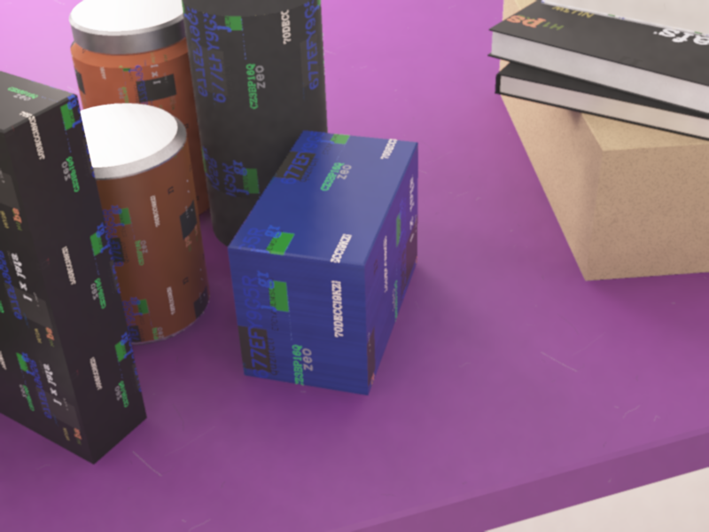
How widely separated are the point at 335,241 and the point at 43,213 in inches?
5.28

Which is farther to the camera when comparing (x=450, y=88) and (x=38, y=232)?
(x=450, y=88)

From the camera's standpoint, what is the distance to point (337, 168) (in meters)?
0.504

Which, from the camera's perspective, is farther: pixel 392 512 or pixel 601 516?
pixel 601 516

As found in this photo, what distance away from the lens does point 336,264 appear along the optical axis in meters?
0.439

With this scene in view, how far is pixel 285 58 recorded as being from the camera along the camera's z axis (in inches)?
20.30

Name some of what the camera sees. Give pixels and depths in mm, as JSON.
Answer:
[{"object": "box", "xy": [327, 261], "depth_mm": 439}]

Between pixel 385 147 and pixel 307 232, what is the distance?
0.293 ft

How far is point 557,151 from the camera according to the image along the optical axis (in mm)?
592

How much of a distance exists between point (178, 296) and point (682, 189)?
0.905 ft

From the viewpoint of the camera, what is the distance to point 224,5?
0.494 m

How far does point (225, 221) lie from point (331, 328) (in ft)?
0.484

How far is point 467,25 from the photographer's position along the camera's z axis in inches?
34.09

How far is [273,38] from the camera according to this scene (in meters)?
0.506

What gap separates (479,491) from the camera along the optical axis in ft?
1.416

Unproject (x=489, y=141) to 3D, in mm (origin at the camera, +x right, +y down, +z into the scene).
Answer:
(97, -89, 691)

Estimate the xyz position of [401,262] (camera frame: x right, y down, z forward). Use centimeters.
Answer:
(2.5, -0.2, 52.1)

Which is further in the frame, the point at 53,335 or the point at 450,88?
the point at 450,88
